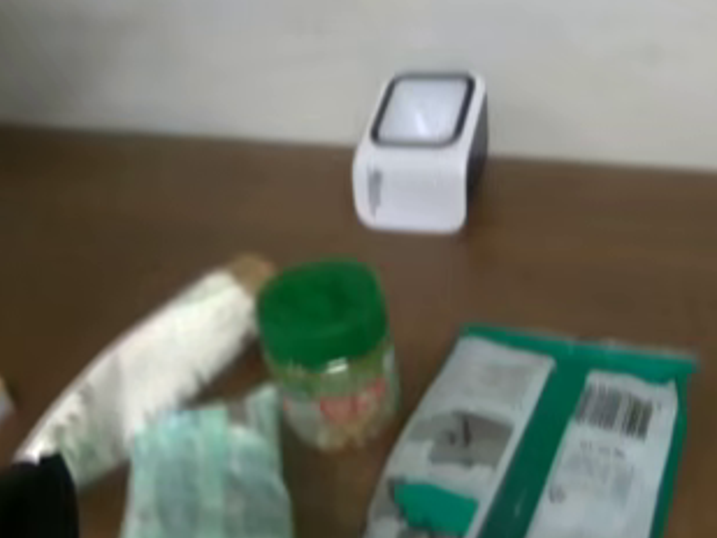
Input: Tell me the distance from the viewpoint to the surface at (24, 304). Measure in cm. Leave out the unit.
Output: 59.0
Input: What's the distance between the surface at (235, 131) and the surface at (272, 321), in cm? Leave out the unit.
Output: 45.4
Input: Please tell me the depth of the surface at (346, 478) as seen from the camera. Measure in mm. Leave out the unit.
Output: 400
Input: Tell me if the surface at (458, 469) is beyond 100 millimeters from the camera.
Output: Yes.
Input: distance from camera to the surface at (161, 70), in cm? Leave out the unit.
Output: 78.8
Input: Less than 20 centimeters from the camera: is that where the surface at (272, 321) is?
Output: No.
